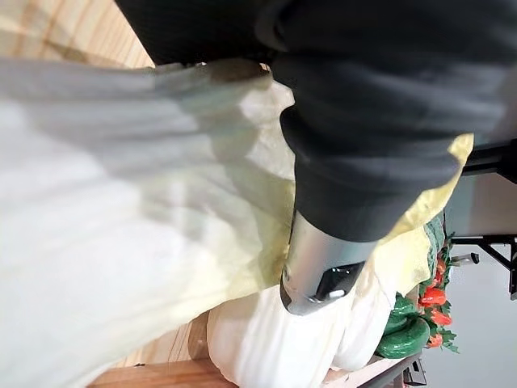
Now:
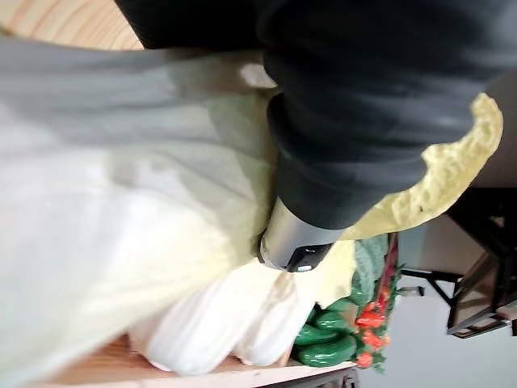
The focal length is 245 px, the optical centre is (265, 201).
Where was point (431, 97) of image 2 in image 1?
on the gripper
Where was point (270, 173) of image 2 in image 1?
hidden
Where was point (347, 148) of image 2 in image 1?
on the gripper
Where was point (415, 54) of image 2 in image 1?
on the gripper
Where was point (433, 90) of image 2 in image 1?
on the gripper
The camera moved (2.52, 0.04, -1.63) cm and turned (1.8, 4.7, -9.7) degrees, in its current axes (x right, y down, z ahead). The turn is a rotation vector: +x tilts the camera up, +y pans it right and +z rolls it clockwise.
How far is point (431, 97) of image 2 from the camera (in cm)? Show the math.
Match in image 1: it moves with the camera, so can't triangulate
Estimated depth ≈ 5.5 cm
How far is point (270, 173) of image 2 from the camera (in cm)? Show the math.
Match in image 1: hidden, so can't triangulate
Estimated depth ≈ 11.3 cm
